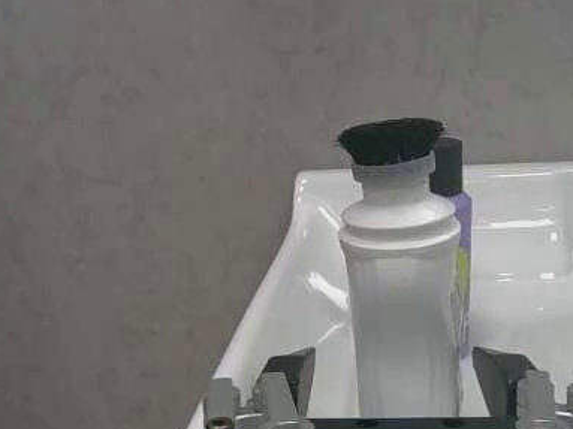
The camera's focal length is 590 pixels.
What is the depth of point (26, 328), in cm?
56.5
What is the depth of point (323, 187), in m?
0.480
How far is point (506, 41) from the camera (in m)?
0.465
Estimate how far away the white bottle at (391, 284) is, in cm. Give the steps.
Real span: about 3.4 cm
Opposite edges: (349, 284), (452, 284)
Span in the image = 452 - 349 = 103 px
Depth = focal length * real span / span in the image = 590 * 3.4 / 103 = 19.5 cm
